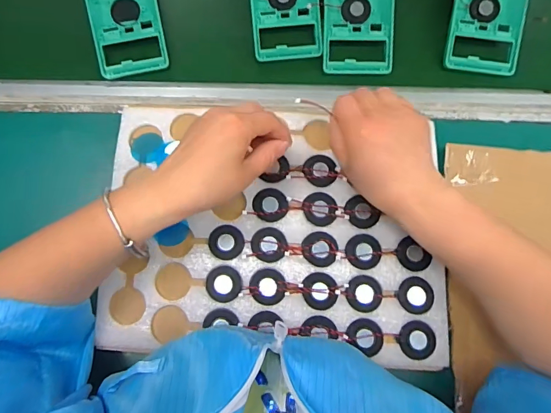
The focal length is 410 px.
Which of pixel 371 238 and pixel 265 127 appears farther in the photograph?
pixel 371 238

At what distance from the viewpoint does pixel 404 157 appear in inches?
13.58

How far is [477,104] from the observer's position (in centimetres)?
50.3

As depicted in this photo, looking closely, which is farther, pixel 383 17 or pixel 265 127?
pixel 383 17

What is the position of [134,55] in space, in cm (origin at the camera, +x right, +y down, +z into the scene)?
(-17.4, -18.6, 49.5)

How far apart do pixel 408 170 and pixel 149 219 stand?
210 mm

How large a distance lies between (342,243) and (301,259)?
43mm

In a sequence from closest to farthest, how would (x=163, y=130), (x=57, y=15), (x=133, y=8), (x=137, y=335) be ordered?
(x=137, y=335), (x=163, y=130), (x=133, y=8), (x=57, y=15)

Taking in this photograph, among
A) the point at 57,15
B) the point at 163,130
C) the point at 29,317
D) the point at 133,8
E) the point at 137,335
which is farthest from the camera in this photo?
the point at 57,15

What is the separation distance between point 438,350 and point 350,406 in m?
0.16

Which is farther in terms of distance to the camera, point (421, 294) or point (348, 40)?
point (348, 40)

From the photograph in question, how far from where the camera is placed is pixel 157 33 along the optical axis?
483mm

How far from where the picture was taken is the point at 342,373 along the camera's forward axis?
0.30 m

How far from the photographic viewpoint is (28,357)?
0.31m

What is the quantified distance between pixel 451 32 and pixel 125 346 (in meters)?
0.51

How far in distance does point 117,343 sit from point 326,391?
204 millimetres

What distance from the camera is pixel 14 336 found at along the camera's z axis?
29.3 cm

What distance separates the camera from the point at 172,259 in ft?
1.28

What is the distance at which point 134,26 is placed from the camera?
19.19 inches

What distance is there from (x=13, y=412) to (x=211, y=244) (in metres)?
0.20

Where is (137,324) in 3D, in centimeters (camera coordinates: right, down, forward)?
(-12.9, 11.1, 37.5)

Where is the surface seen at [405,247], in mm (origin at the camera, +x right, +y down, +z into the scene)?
(124, 40, 407)

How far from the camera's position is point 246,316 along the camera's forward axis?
380 mm
